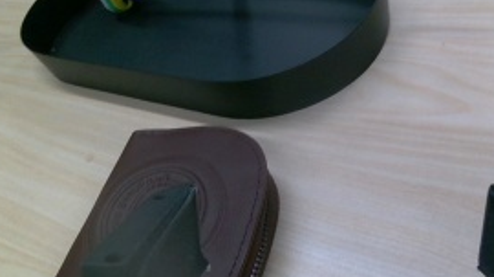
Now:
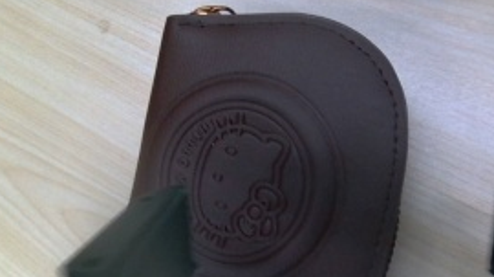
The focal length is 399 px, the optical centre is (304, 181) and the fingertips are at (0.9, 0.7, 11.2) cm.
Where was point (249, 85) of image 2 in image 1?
[176, 160]
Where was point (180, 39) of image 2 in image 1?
[138, 141]
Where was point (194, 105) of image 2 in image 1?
[138, 173]
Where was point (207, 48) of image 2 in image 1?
[154, 144]
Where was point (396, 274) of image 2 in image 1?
out of view
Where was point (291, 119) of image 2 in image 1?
[199, 176]
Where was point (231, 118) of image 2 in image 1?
[160, 177]
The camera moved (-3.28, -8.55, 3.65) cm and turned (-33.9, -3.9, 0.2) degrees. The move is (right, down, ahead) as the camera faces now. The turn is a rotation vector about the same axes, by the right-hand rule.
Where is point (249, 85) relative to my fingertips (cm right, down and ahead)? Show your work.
Match in image 1: (176, 160)
Lens distortion: small
Corrected for the turn = (176, 160) rotated by (33.9, 3.9, -0.2) degrees = (178, -114)
Disparity in y = -114 − 85 = -199 px
Pixels from centre = -114 − 181 = -295 px
Depth = (focal length × move down − pixels from centre × move ahead) ÷ disparity = (399 × (-8.55) − (-295) × 3.65) ÷ (-199) = (-3411.45 − (-1076.75)) ÷ (-199) = -2334.7 ÷ (-199) = 11.7 cm
Right of the camera = (x − centre x) × depth ÷ focal length = (249 − 304) × 11.7 ÷ 399 = -1.6 cm
Down from the camera = (y − centre y) × depth ÷ focal length = (85 − 181) × 11.7 ÷ 399 = -2.8 cm
Offset = (right, down, depth) − fingertips = (-1.6, -2.8, 11.7) − (0.9, 0.7, 11.2) = (-2.5, -3.5, 0.5) cm
Would closing now pinch that exact spot? no
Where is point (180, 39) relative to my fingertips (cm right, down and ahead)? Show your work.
Match in image 1: (138, 141)
Lens distortion: small
Corrected for the turn = (138, 141) rotated by (33.9, 3.9, -0.2) degrees = (127, -142)
Disparity in y = -142 − 39 = -181 px
Pixels from centre = -142 − 181 = -323 px
Depth = (focal length × move down − pixels from centre × move ahead) ÷ disparity = (399 × (-8.55) − (-323) × 3.65) ÷ (-181) = (-3411.45 − (-1178.95)) ÷ (-181) = -2232.5 ÷ (-181) = 12.3 cm
Right of the camera = (x − centre x) × depth ÷ focal length = (180 − 304) × 12.3 ÷ 399 = -3.8 cm
Down from the camera = (y − centre y) × depth ÷ focal length = (39 − 181) × 12.3 ÷ 399 = -4.4 cm
Offset = (right, down, depth) − fingertips = (-3.8, -4.4, 12.3) − (0.9, 0.7, 11.2) = (-4.7, -5.1, 1.1) cm
Would closing now pinch that exact spot? no
